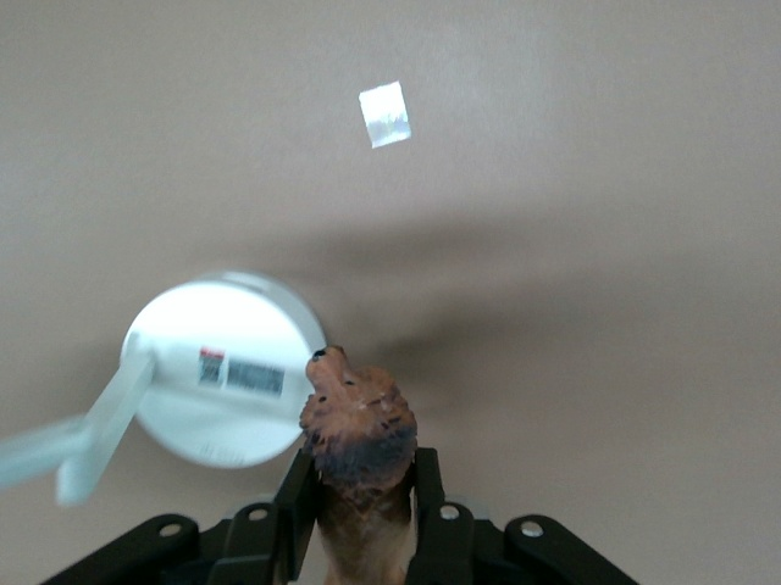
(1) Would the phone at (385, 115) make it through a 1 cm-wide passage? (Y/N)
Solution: N
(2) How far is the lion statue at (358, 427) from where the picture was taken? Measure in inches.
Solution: From the viewpoint of this photo, the lion statue at (358, 427) is 6 in away.
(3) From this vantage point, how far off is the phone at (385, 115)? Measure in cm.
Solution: The z-distance from the camera to the phone at (385, 115) is 27 cm.
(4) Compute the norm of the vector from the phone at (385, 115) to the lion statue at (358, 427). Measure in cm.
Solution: Going straight from the phone at (385, 115) to the lion statue at (358, 427) covers 19 cm.
